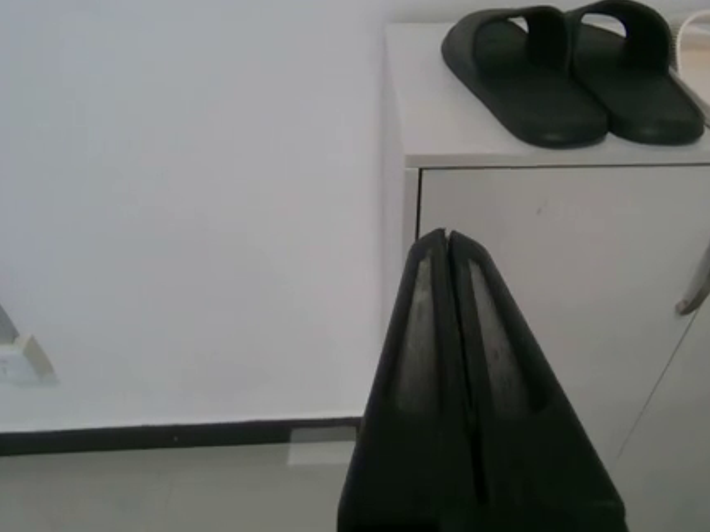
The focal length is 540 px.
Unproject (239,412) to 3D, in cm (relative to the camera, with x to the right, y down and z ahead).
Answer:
(-22.3, 28.4, 105.5)

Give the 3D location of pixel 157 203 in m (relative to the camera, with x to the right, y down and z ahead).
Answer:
(-0.269, -0.085, 0.756)

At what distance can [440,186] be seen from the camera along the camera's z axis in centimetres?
37.5

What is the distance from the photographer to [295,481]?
104.9 centimetres

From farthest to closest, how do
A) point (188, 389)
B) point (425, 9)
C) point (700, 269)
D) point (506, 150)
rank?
point (188, 389), point (425, 9), point (700, 269), point (506, 150)

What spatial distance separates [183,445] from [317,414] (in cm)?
27.8

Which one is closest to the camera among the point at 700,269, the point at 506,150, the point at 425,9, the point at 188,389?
the point at 506,150

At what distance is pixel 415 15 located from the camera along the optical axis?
0.61 m

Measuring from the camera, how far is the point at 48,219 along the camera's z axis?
770mm

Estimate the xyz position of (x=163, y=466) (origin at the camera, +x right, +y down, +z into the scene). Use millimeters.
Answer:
(-375, 396, 1079)

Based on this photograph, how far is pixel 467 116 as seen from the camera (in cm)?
40.4

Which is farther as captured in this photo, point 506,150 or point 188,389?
point 188,389

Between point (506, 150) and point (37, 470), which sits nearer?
point (506, 150)

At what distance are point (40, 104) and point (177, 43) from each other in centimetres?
18.8

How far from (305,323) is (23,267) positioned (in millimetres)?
419

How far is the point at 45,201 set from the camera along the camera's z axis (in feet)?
2.47

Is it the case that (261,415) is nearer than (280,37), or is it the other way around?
(280,37)

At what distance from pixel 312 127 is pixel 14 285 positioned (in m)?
0.52

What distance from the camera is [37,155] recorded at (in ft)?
2.33

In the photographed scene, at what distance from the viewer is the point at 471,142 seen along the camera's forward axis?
0.37 metres

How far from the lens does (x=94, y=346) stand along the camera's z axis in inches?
36.51

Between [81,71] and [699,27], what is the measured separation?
67.8 cm

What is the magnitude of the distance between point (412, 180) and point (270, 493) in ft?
2.81
